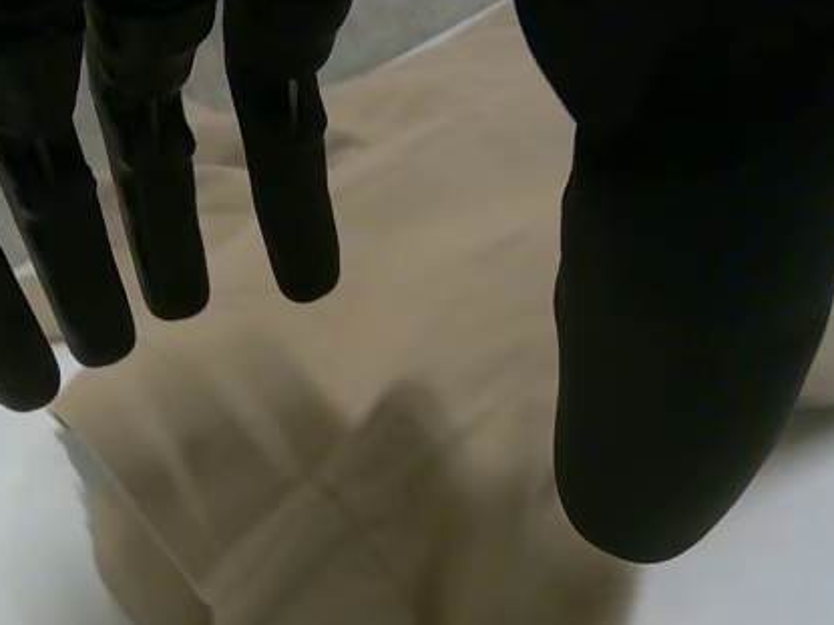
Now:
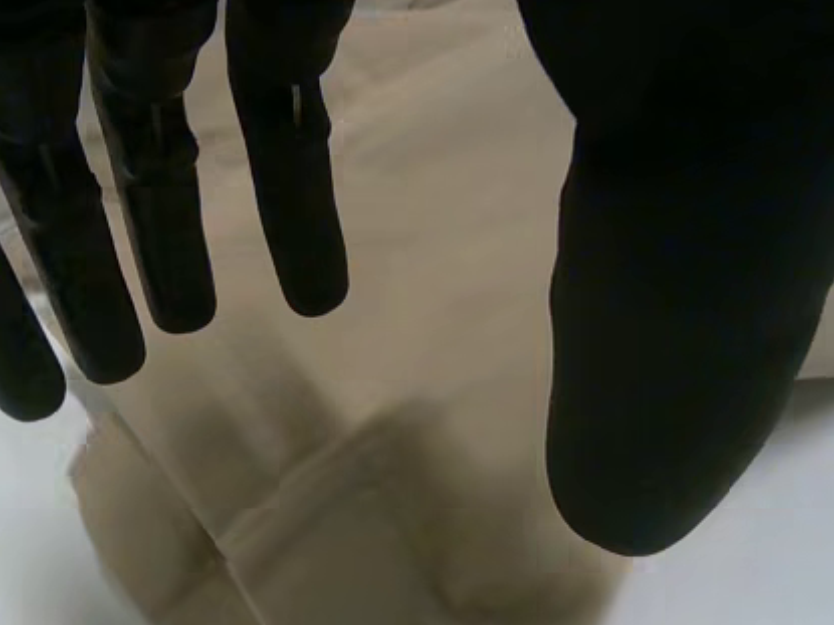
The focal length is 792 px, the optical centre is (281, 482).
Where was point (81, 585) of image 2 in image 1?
[99, 624]
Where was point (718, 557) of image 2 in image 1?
[788, 597]
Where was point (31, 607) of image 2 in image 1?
out of view
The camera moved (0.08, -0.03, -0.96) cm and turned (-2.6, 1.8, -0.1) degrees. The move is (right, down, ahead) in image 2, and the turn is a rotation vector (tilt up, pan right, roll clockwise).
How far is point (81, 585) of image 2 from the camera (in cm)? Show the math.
Match in image 1: (99, 624)
Lens distortion: small
Corrected for the turn = (99, 624) rotated by (2.6, -1.8, 0.1) degrees = (74, 588)
Disparity in x = 74 - 81 = -7 px, too small to triangulate
Depth by eye ≈ 21.6 cm
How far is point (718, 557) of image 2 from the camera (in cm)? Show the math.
Match in image 1: (788, 597)
Lens distortion: small
Corrected for the turn = (788, 597) rotated by (2.6, -1.8, 0.1) degrees = (751, 560)
Disparity in x = 751 - 718 = 33 px
Pixels from centre = 751 - 281 = 470 px
Depth = (focal length · move right - pixels from centre · move ahead) / disparity = (792 · 0.08 - 470 · (-0.96)) / 33 = (63.36 - (-451.2)) / 33 = 514.56 / 33 = 15.6 cm
